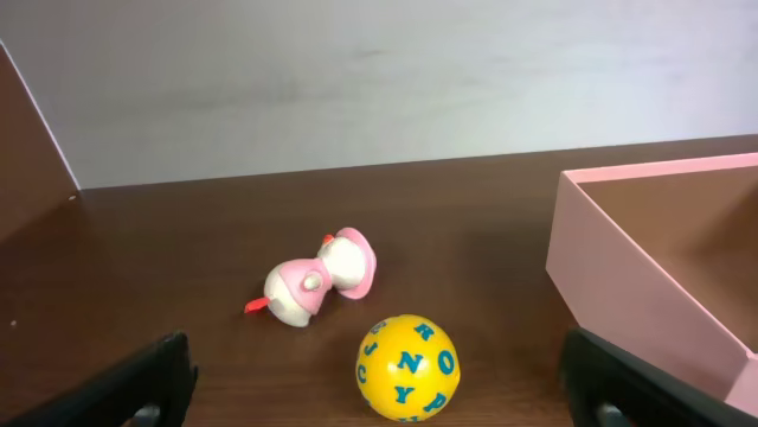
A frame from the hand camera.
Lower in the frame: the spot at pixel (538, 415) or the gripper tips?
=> the spot at pixel (538, 415)
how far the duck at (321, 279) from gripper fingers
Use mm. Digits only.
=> 238
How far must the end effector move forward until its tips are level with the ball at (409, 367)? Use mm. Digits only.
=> 95
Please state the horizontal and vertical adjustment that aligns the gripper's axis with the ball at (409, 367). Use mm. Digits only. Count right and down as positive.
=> +17, +111
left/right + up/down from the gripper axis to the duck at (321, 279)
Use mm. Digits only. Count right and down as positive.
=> -50, +121
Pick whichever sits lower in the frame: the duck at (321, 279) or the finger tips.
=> the finger tips
